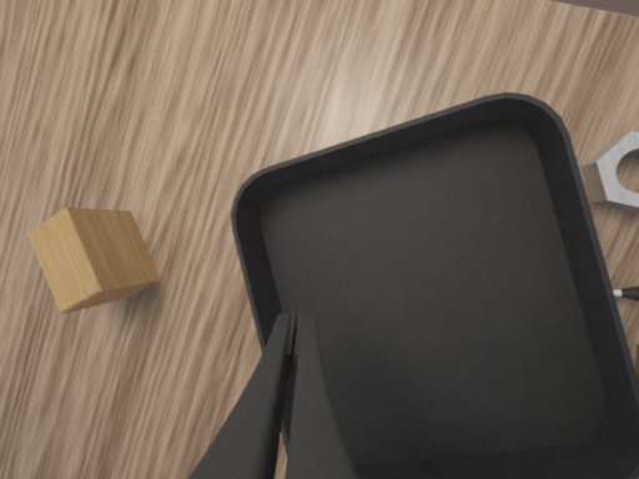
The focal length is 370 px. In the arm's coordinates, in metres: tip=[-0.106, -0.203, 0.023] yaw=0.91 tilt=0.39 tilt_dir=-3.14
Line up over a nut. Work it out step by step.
Nut: pixel (604, 174)
Going straight down, the gripper lands at: (335, 293)
Gap right in the picture ≈ 0.128 m
Gap up in the picture ≈ 0.063 m
Picture right, in the arm's axes = (cos(yaw), sin(yaw)) = (cos(0.91), sin(0.91)) = (0.614, 0.790)
Picture up, in the arm's axes = (-sin(yaw), cos(yaw)) = (-0.790, 0.614)
Move = gap right · picture right + gap up · picture up = 0.128 · (0.614, 0.790) + 0.063 · (-0.790, 0.614) = (0.029, 0.140) m
Target = tip + move = (-0.106, -0.203) + (0.029, 0.140) = (-0.077, -0.063) m
Length of the move = √(0.029² + 0.140²) = 0.143 m
Lined up already (within 0.02 m)? 0.143 ≥ 0.02, so no
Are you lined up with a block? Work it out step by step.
Block: pixel (92, 257)
Going straight down, the gripper lands at: (335, 293)
Gap right in the picture ≈ -0.131 m
Gap up in the picture ≈ 0.021 m
Picture right, in the arm's axes = (cos(yaw), sin(yaw)) = (cos(0.91), sin(0.91)) = (0.614, 0.790)
Picture up, in the arm's axes = (-sin(yaw), cos(yaw)) = (-0.790, 0.614)
Move = gap right · picture right + gap up · picture up = -0.131 · (0.614, 0.790) + 0.021 · (-0.790, 0.614) = (-0.097, -0.091) m
Target = tip + move = (-0.106, -0.203) + (-0.097, -0.091) = (-0.203, -0.294) m
Length of the move = √((-0.097)² + (-0.091)²) = 0.133 m
Lined up (within 0.02 m)? 0.133 ≥ 0.02, so no
